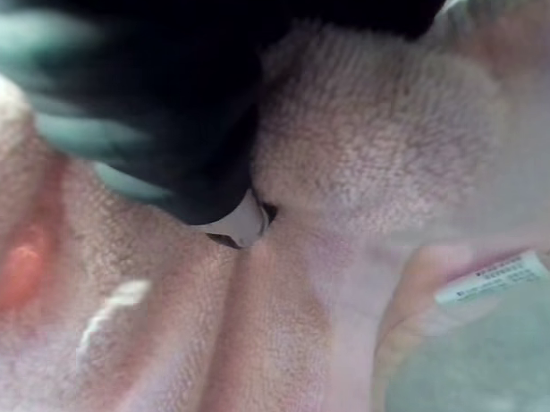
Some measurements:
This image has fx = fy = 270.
**Compare the depth of point (469, 92) and point (217, 284). Which is farther? Tell me briefly.**
Point (217, 284), it's more distant.

**the depth at point (10, 104)? Round it. Tell me briefly.**
It's about 7 centimeters away.

**How far away from the viewer does point (375, 96) sit? Round it. Tell me briefly.**
8 centimeters, roughly.

**i need the depth for point (528, 38)
Round it. Tell me briefly.**
That's 10 centimeters.

**How far apart, point to point, are point (217, 284) and point (375, 96)? Round it. Tell me briefly.**
Around 8 centimeters.

